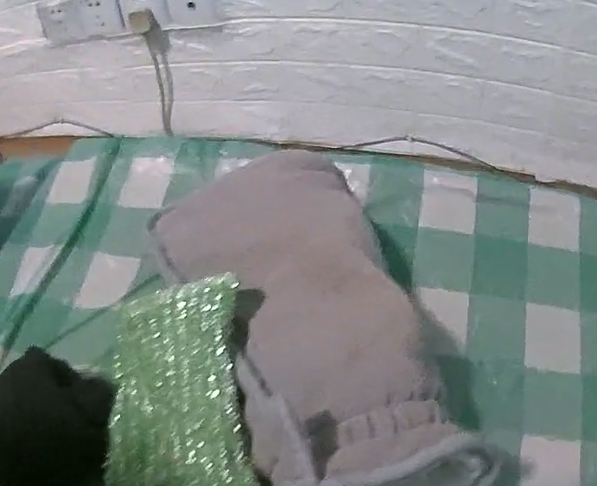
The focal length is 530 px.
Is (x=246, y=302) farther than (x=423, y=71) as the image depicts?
No

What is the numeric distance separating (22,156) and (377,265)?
106.6 cm

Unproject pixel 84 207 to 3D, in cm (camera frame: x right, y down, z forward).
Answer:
(-13.0, -2.6, 30.9)

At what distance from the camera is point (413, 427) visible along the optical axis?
0.164m

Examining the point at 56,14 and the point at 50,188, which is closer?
the point at 50,188

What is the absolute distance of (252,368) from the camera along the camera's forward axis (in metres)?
0.202

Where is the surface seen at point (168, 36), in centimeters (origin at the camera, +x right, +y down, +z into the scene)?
(-20.7, -33.3, 78.7)

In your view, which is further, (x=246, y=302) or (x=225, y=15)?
(x=225, y=15)

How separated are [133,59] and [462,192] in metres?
0.720

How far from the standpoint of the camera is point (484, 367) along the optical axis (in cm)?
23.5

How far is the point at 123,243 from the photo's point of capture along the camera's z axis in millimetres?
296

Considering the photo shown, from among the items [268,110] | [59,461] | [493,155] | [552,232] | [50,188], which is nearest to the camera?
[59,461]

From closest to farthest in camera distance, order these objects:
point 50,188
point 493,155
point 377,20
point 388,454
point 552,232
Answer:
point 388,454, point 552,232, point 50,188, point 377,20, point 493,155

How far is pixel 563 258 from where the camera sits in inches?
10.24

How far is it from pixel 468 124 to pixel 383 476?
27.55 inches

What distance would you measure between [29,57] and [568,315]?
0.979m

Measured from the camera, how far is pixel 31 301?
0.885ft

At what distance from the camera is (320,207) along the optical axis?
248 millimetres

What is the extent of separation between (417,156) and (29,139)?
0.792 meters

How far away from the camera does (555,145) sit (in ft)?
2.384

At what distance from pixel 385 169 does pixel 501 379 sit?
5.14 inches

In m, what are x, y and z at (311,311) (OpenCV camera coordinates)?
(0.005, 0.027, 0.207)

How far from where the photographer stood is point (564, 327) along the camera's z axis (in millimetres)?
241
